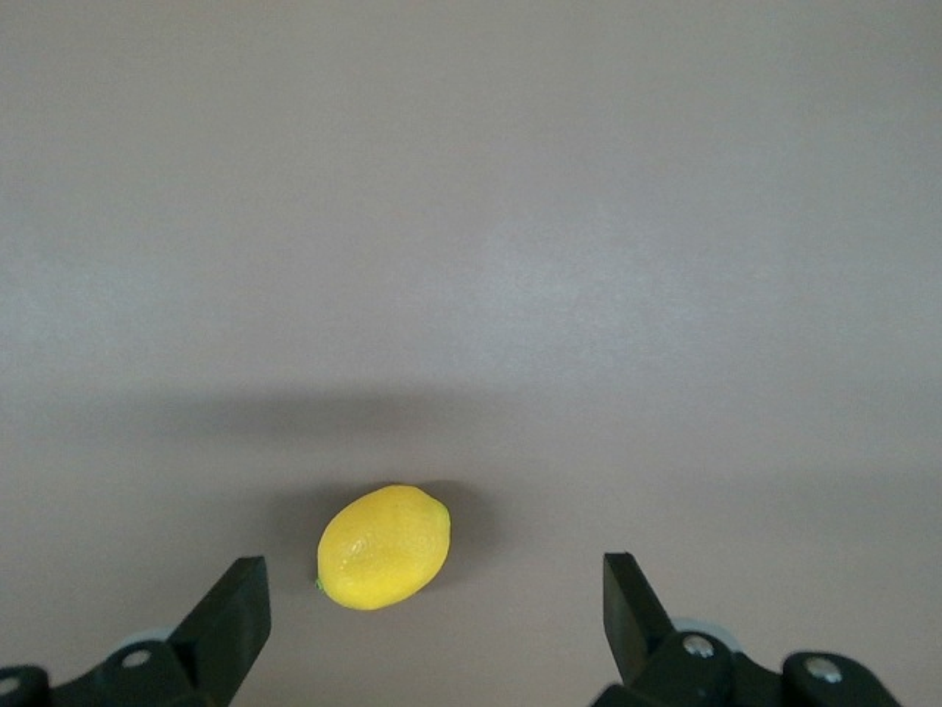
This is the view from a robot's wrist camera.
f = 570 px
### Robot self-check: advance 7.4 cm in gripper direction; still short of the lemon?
yes

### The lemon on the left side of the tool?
yes

